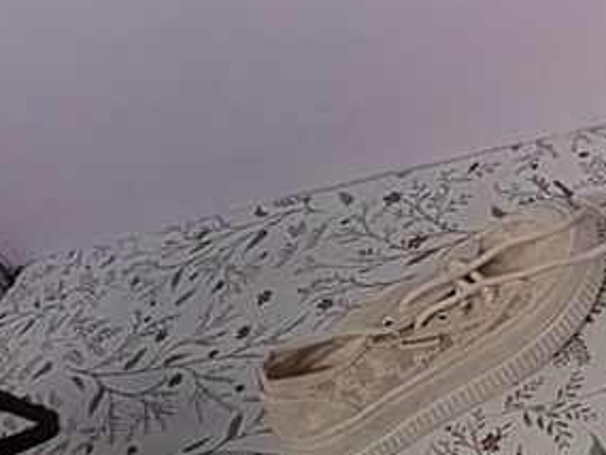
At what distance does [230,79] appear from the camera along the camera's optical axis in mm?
675

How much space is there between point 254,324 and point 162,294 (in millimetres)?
162

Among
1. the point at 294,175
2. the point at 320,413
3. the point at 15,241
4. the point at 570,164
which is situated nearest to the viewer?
the point at 320,413

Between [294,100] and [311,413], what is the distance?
0.335 metres

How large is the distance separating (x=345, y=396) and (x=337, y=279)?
0.194 metres

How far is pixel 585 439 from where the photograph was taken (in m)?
0.377

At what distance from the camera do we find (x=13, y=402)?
417 millimetres

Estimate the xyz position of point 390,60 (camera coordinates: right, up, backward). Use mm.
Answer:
(74, 143, -606)

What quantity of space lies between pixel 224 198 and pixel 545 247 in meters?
0.432

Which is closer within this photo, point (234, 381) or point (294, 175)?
point (234, 381)

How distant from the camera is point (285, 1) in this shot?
0.597m

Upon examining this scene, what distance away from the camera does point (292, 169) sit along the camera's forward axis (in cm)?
73.1

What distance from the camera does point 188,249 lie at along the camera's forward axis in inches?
30.95

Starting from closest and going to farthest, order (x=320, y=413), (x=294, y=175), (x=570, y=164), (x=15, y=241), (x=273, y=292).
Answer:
1. (x=320, y=413)
2. (x=570, y=164)
3. (x=273, y=292)
4. (x=294, y=175)
5. (x=15, y=241)

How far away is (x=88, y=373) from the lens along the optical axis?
0.704m

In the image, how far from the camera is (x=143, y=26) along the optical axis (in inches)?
26.07

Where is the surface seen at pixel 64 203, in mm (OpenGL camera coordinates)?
(-303, 29, -891)

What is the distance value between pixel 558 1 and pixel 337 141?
25.5 centimetres

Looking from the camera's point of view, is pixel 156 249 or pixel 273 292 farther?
pixel 156 249

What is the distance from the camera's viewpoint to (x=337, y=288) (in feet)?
1.978

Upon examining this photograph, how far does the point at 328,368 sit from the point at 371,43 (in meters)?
0.297

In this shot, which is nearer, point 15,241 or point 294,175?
point 294,175

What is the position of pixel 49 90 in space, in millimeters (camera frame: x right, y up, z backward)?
(-282, 148, -762)
